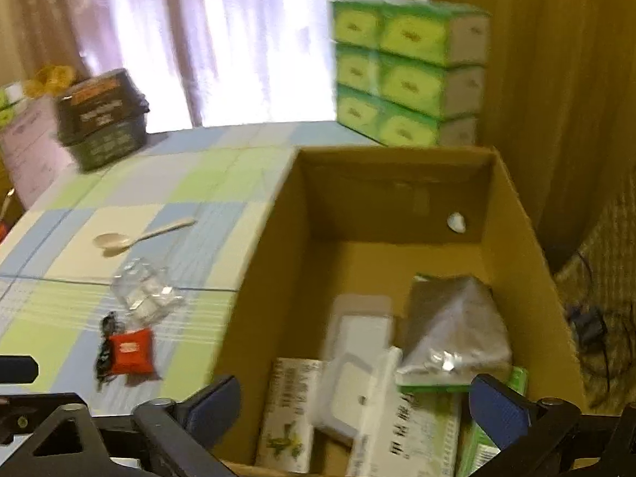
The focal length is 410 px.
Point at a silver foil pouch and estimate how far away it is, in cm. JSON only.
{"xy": [454, 335], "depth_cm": 30.2}
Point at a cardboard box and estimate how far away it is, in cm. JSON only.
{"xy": [267, 253], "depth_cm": 33.1}
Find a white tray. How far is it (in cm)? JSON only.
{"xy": [359, 362], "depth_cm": 32.0}
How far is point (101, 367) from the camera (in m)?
0.367
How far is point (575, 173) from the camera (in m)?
0.807
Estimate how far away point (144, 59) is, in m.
1.375
